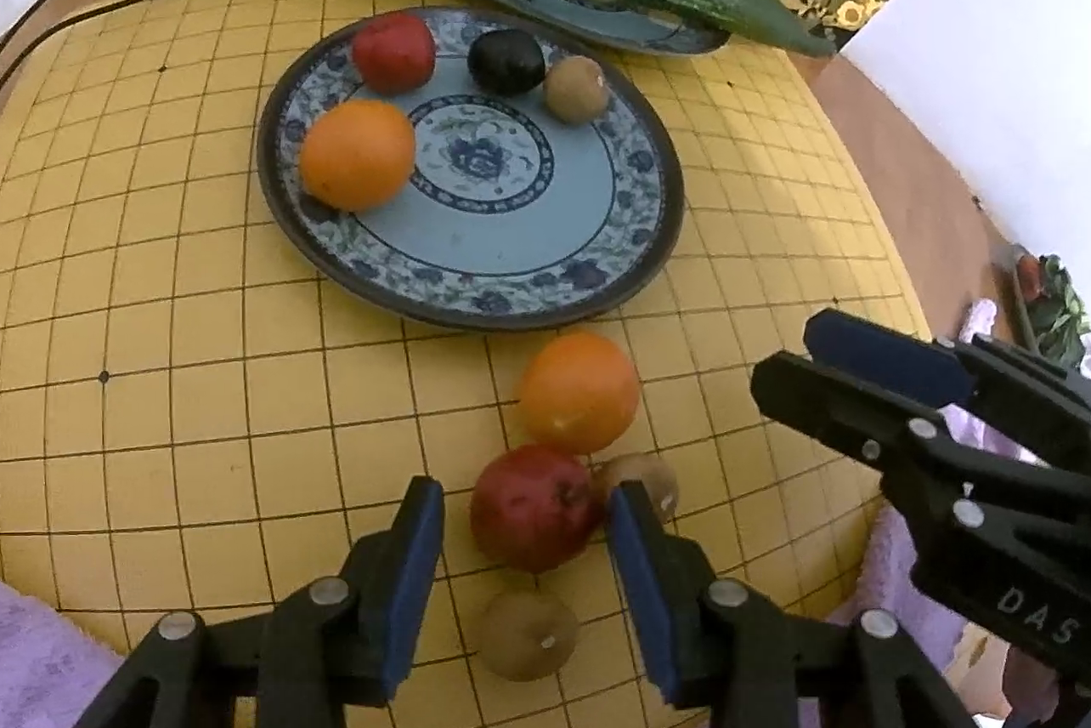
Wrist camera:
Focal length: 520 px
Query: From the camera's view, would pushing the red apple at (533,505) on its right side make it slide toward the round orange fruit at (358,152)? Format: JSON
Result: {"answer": "yes"}
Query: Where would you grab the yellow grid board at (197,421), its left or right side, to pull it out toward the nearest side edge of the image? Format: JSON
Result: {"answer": "left"}
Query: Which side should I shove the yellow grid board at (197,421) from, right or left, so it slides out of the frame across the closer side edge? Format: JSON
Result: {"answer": "right"}
